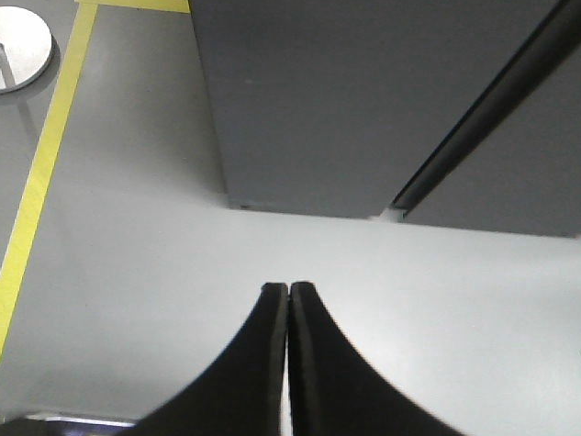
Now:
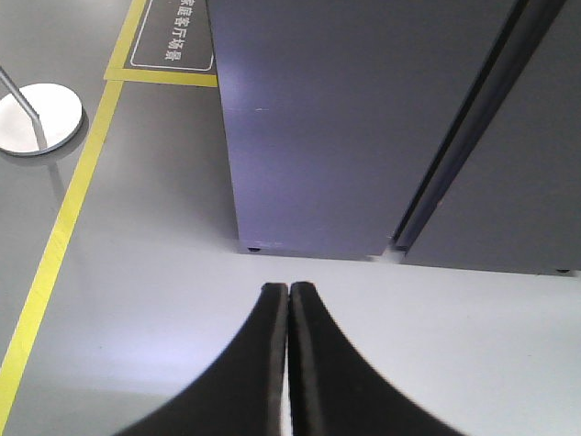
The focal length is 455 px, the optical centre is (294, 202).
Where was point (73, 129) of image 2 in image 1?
[44, 63]
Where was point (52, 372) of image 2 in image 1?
[38, 330]
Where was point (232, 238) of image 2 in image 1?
[221, 191]
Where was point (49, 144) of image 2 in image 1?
[17, 81]
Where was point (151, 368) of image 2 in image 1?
[140, 327]
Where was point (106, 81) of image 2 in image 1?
[77, 4]
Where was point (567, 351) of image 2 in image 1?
[561, 314]
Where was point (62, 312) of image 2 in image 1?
[45, 268]
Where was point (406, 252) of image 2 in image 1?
[406, 213]
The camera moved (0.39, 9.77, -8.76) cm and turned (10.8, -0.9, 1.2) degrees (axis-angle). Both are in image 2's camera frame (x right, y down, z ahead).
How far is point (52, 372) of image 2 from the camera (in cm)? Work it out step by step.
In image 1: (38, 330)
Lens distortion: small
Without the rotation = (38, 330) rotated by (-10.8, 0.9, -1.2) degrees = (32, 433)
Shift in y = 433 - 372 = 61 px
Pixels from centre = 433 - 202 = 231 px
Depth = (focal length * move down - pixels from centre * move ahead) / shift = (455 * 9.77 - 231 * (-8.76)) / 61 = (4445.35 - (-2023.56)) / 61 = 6468.91 / 61 = 106.0 cm
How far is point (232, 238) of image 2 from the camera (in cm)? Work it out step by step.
In image 1: (221, 191)
Lens distortion: small
Without the rotation = (221, 191) rotated by (-10.8, 0.9, -1.2) degrees = (228, 279)
Shift in y = 279 - 238 = 41 px
Pixels from centre = 279 - 202 = 77 px
Depth = (focal length * move down - pixels from centre * move ahead) / shift = (455 * 9.77 - 77 * (-8.76)) / 41 = (4445.35 - (-674.52)) / 41 = 5119.87 / 41 = 124.9 cm
